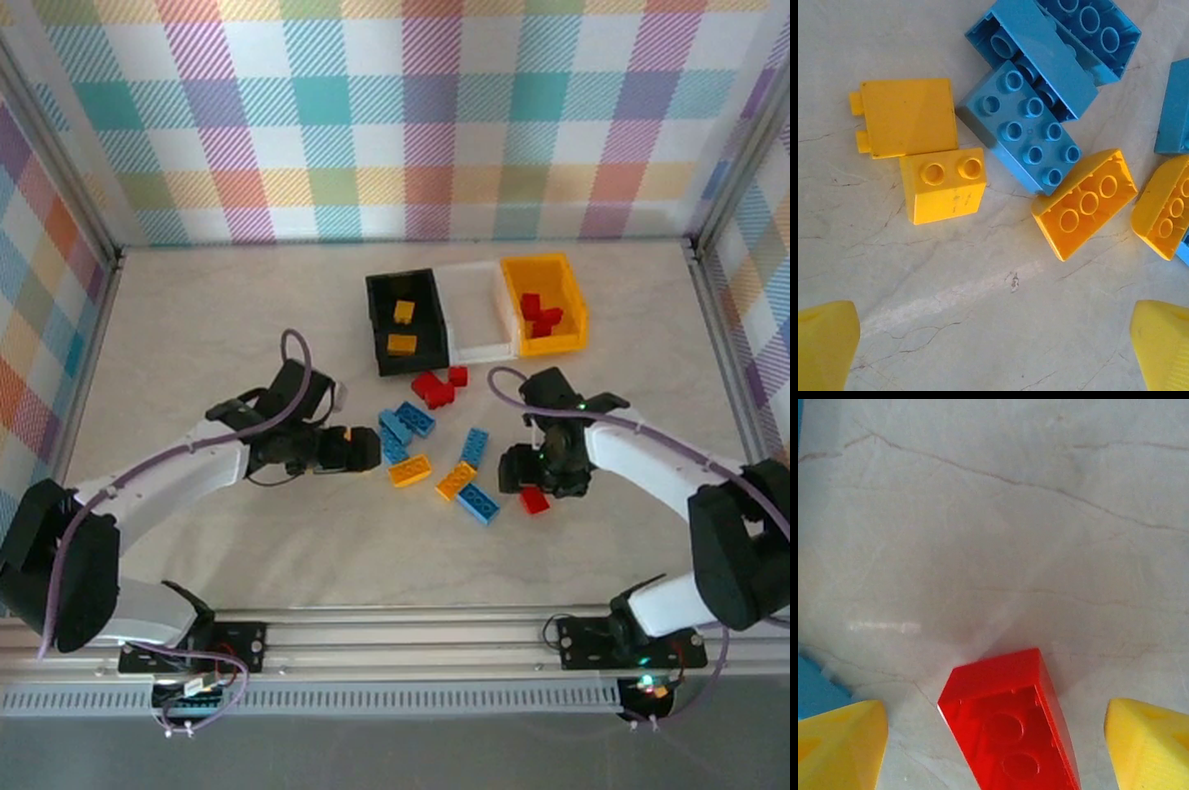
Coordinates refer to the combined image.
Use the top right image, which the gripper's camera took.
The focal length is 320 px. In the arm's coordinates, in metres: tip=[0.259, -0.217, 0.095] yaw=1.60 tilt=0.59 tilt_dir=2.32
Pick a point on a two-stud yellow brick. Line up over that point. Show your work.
Two-stud yellow brick: at (944, 187)
Going straight down, the gripper lands at: (925, 256)
Offset right in the picture ~ 0.001 m
Offset up in the picture ~ 0.035 m
Picture right, in the arm's axes = (cos(yaw), sin(yaw)) = (cos(1.60), sin(1.60)) = (-0.029, 1.000)
Picture up, in the arm's axes = (-sin(yaw), cos(yaw)) = (-1.000, -0.029)
Move = offset right * picture right + offset up * picture up = 0.001 * (-0.029, 1.000) + 0.035 * (-1.000, -0.029) = (-0.035, 0.000) m
Target = tip + move = (0.259, -0.217) + (-0.035, 0.000) = (0.224, -0.217) m
Distance to move = sqrt((-0.035)**2 + 0.000**2) = 0.035 m
Lined up to begin with (within 0.02 m)? 0.035 >= 0.02, so no
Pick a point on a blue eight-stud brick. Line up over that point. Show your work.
Blue eight-stud brick: at (1022, 126)
Going straight down, the gripper lands at: (925, 256)
Offset right in the picture ~ 0.043 m
Offset up in the picture ~ 0.064 m
Picture right, in the arm's axes = (cos(yaw), sin(yaw)) = (cos(1.60), sin(1.60)) = (-0.029, 1.000)
Picture up, in the arm's axes = (-sin(yaw), cos(yaw)) = (-1.000, -0.029)
Move = offset right * picture right + offset up * picture up = 0.043 * (-0.029, 1.000) + 0.064 * (-1.000, -0.029) = (-0.065, 0.041) m
Target = tip + move = (0.259, -0.217) + (-0.065, 0.041) = (0.194, -0.176) m
Distance to move = sqrt((-0.065)**2 + 0.041**2) = 0.077 m
Lined up to begin with (within 0.02 m)? 0.077 >= 0.02, so no
